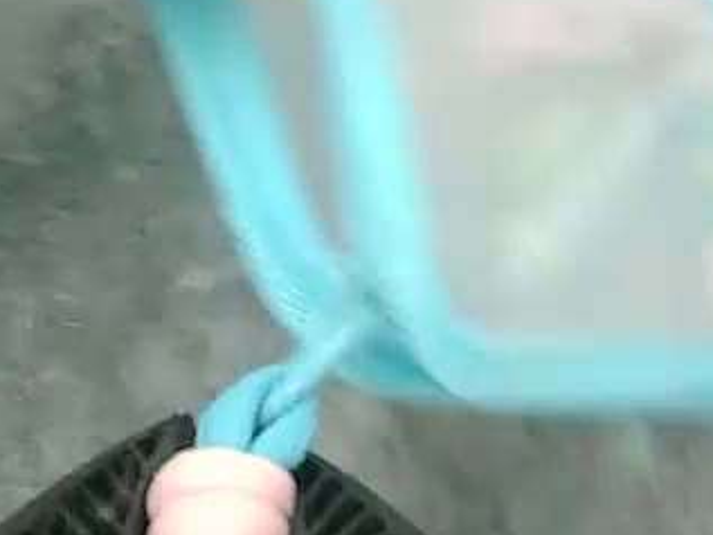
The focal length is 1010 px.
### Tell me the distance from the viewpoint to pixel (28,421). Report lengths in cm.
26.9 cm

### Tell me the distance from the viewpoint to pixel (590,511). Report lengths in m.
0.314 m

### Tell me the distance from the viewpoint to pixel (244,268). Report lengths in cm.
29.1 cm

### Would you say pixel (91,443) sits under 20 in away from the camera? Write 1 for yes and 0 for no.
1

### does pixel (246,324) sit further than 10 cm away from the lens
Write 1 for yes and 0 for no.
1

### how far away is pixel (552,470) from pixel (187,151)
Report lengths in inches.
5.7 in

